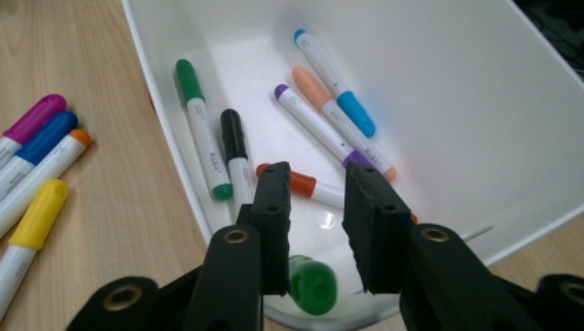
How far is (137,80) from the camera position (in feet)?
0.877

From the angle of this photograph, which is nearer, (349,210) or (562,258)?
(349,210)

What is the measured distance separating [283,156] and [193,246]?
0.100 metres

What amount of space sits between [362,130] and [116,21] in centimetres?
26.0

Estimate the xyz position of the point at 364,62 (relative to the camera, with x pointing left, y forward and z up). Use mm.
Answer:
(-65, 268, 92)

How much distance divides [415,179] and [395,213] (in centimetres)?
19.4

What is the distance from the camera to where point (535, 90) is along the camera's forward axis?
153mm

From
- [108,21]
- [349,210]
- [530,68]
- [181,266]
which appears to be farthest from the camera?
[108,21]

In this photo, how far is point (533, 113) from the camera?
0.519ft

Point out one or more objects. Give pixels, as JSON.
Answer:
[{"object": "green marker", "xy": [313, 283]}]

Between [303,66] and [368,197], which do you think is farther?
[303,66]

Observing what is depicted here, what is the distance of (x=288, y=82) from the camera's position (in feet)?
0.948

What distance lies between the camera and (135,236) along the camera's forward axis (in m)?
0.215

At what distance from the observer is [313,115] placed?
0.263 meters

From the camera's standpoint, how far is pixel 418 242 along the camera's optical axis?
0.220 feet

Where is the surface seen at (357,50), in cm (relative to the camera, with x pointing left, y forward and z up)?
(-6.0, 27.1, 10.5)

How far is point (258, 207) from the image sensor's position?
0.255 ft

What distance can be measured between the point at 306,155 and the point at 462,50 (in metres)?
0.135
